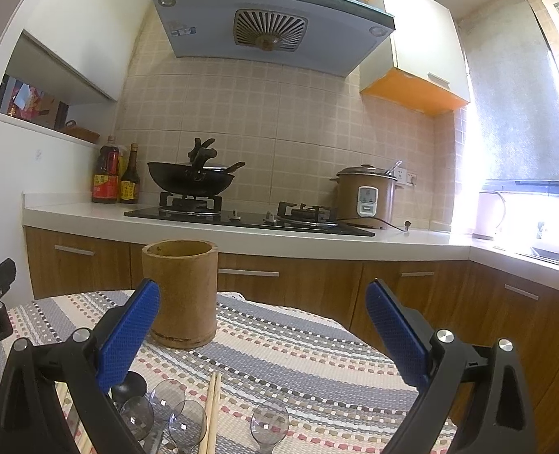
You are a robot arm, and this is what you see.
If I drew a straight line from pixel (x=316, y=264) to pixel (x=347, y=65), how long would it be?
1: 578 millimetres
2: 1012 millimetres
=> 2
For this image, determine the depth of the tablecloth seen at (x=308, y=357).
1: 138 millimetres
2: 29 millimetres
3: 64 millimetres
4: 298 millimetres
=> 4
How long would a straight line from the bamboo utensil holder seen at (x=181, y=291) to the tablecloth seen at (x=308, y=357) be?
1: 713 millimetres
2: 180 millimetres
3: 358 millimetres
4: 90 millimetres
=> 2
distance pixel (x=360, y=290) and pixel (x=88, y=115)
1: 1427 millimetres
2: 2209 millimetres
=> 1
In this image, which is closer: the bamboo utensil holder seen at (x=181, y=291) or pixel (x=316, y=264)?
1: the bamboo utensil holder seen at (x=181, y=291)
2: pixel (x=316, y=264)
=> 1
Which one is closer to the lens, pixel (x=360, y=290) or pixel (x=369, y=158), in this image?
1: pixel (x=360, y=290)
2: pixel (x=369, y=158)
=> 1
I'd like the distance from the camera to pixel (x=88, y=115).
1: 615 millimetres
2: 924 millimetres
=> 2
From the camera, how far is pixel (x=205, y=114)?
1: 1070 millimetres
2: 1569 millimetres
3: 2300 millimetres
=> 1
